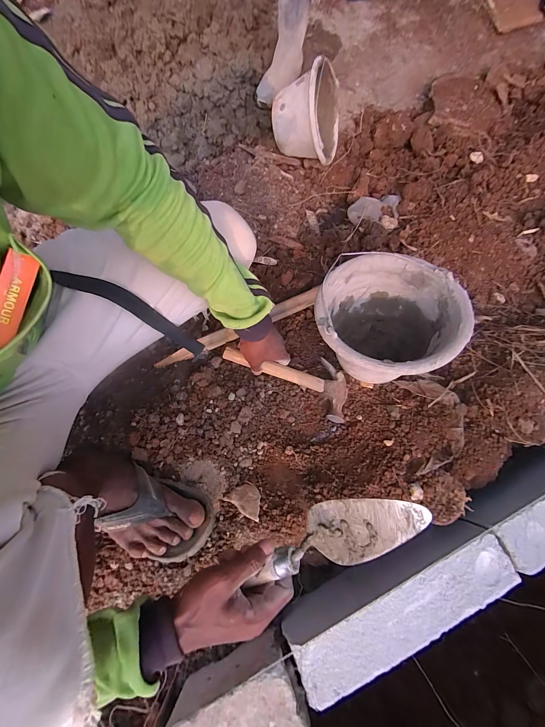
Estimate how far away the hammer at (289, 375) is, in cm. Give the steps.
Opposite edges: (224, 349), (344, 419)
Real size across the line of sight ≈ 27.3 cm
Apparent size = √((344 − 224)² + (419 − 349)²) = 139 px
Focal length ≈ 290 px
Depth = focal length × real size / apparent size = 290 × 27.3 / 139 = 57.0 cm
